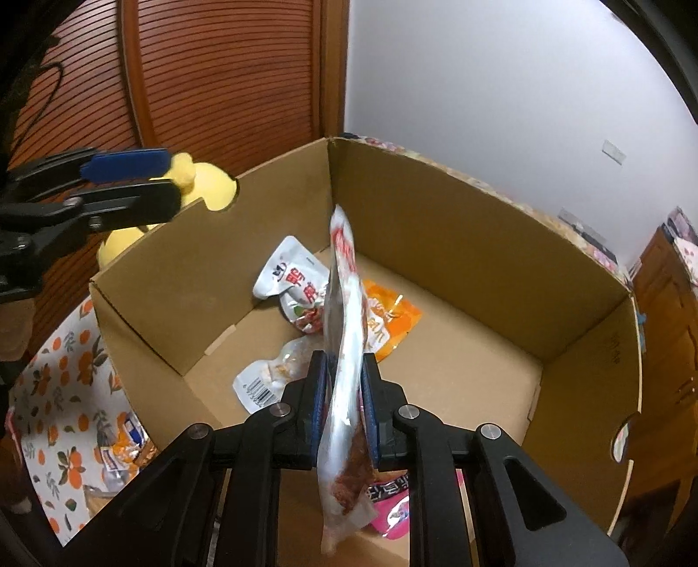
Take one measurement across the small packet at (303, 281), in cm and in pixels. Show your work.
True size ≈ 5.8 cm
Edge pixels: (282, 310), (319, 261)
Size in pixels = √((319 - 282)² + (310 - 261)²) = 61 px
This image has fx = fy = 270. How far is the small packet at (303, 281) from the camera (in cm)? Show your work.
Depth = focal length · true size / size in pixels = 270 · 5.8 / 61 = 25.7 cm
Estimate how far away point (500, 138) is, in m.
1.313
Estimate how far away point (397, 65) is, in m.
1.352
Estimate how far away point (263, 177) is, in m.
0.189
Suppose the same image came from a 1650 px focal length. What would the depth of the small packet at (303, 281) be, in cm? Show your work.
Depth = focal length · true size / size in pixels = 1650 · 5.8 / 61 = 156.9 cm
